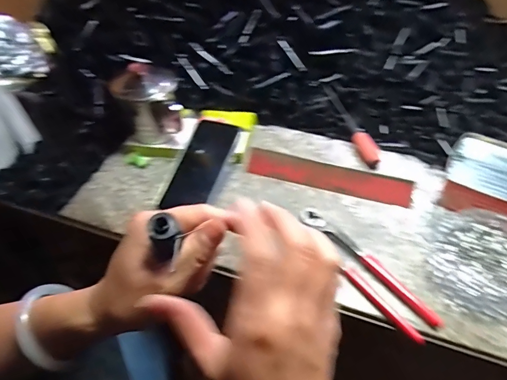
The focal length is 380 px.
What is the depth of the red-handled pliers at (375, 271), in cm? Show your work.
Opposite edges: (304, 209), (434, 329)
Physical span across the view ≈ 20.3 cm
Span in the image = √((434 - 304)² + (329 - 209)²) = 177 px
Distance = focal length · physical span / span in the image = 380 · 20.3 / 177 = 43.6 cm
